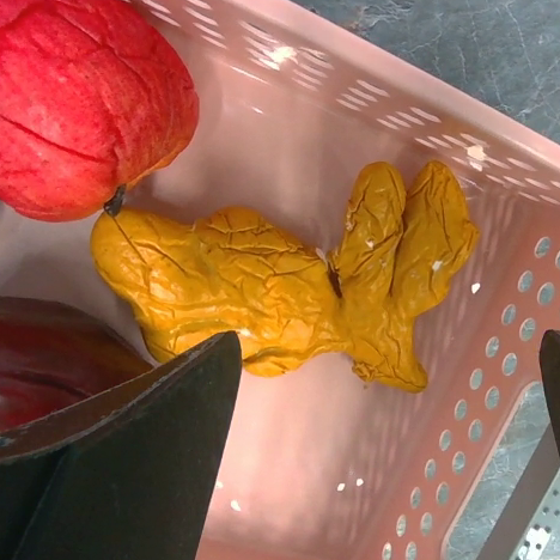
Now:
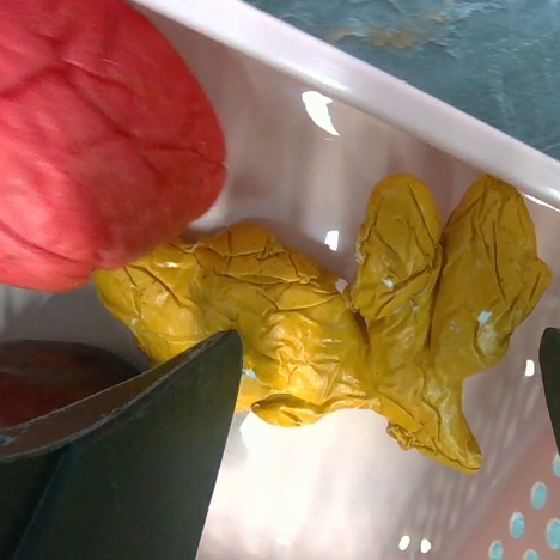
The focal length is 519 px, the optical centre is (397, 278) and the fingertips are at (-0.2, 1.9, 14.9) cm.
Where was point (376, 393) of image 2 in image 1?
[350, 336]
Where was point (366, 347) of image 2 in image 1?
[340, 301]
